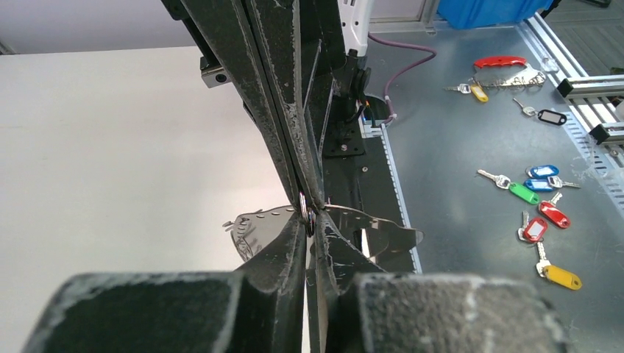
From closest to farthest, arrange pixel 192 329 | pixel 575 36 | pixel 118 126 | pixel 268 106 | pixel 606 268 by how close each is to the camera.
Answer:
pixel 192 329
pixel 268 106
pixel 606 268
pixel 118 126
pixel 575 36

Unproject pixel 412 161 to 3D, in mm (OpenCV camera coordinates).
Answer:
(170, -28, 545)

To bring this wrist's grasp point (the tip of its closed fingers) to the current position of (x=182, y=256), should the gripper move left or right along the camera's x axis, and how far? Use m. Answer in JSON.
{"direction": "left", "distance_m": 0.189}

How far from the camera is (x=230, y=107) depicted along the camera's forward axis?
62.2 cm

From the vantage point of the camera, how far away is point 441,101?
0.620 metres

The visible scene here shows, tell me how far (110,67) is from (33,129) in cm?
19.6

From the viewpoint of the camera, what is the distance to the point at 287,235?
10.9 cm

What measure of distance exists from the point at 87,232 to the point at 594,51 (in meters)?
2.780

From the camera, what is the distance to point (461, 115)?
601 millimetres

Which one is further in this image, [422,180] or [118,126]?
[118,126]

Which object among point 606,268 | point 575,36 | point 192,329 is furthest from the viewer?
point 575,36

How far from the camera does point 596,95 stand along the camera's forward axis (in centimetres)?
62.3

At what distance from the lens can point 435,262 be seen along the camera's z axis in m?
0.450

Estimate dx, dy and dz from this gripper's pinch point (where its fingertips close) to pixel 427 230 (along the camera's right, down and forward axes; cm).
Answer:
(17.4, 6.2, 32.6)

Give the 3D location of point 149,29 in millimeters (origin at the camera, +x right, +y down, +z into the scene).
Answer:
(-390, -352, 746)

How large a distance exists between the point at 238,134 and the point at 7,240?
38.3cm

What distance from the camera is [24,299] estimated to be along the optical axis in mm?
428

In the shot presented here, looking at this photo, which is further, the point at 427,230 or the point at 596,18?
the point at 596,18

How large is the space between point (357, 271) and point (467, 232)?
1.496 ft

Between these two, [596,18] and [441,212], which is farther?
[596,18]

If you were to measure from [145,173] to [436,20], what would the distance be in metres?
0.739

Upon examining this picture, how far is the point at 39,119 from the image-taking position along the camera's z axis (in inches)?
23.80

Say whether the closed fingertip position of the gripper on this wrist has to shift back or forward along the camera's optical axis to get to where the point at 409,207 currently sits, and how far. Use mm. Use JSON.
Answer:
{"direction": "forward", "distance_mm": 348}

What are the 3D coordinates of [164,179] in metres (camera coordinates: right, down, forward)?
(-0.252, 0.004, 0.532)

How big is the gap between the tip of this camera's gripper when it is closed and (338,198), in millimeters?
361

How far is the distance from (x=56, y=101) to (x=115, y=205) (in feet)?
1.007

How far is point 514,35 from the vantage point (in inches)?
29.04
